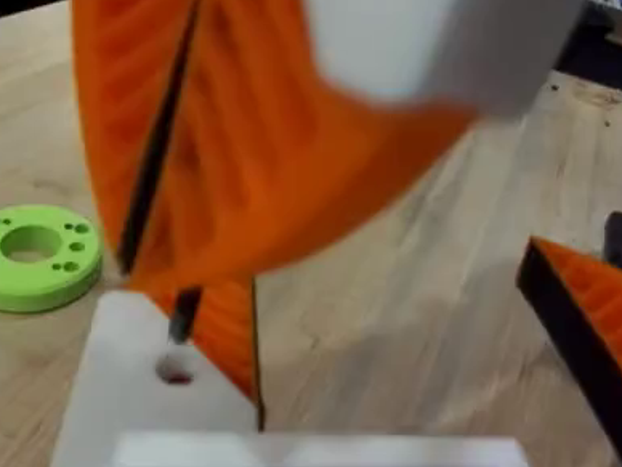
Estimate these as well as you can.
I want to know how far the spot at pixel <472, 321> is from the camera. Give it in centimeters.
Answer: 42.7 centimeters.
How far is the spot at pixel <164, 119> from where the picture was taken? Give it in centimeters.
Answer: 10.5 centimeters.
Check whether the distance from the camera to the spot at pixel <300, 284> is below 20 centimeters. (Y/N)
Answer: N.
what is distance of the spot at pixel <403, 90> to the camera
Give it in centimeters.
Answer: 6.8 centimeters.
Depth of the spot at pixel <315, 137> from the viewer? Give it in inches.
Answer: 3.2 inches.
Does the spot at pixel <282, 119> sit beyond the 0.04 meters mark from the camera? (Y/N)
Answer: Y.
